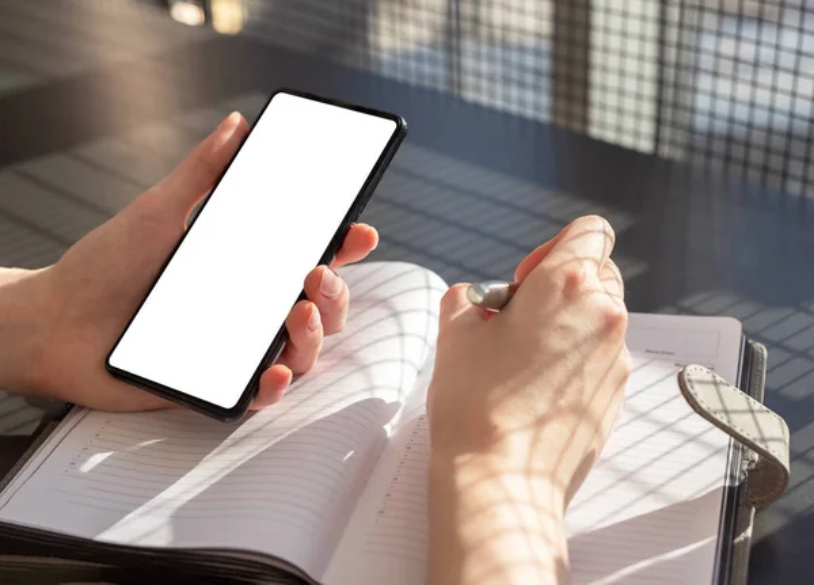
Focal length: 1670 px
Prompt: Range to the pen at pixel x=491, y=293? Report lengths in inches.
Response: I'd say 29.8 inches.

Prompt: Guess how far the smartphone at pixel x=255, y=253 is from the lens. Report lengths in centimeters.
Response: It's 83.5 centimeters away.

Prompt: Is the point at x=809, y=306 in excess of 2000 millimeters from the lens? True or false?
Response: False.

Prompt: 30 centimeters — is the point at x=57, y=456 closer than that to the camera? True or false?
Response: False.

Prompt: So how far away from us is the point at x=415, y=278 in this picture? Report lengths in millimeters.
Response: Roughly 880 millimeters from the viewpoint.

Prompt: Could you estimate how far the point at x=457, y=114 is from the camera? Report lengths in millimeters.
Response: Somewhere near 1149 millimeters.

